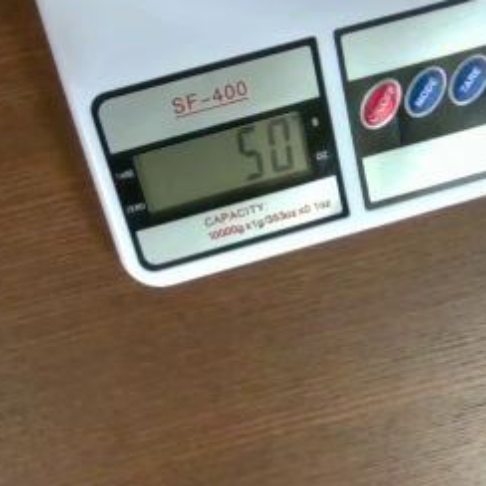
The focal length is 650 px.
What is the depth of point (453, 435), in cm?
24.6
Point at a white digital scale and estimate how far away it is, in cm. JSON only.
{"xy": [313, 64], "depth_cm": 19.0}
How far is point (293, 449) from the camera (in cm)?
24.0
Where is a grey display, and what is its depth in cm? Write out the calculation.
Position in the image: (234, 158)
Edges: (142, 186), (305, 141)
Span in the image = √((305 − 142)² + (186 − 141)²) = 169 px
Actual span ≈ 5.1 cm
Depth = focal length × actual span ÷ span in the image = 650 × 5.1 ÷ 169 = 19.6 cm
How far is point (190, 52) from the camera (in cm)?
18.4
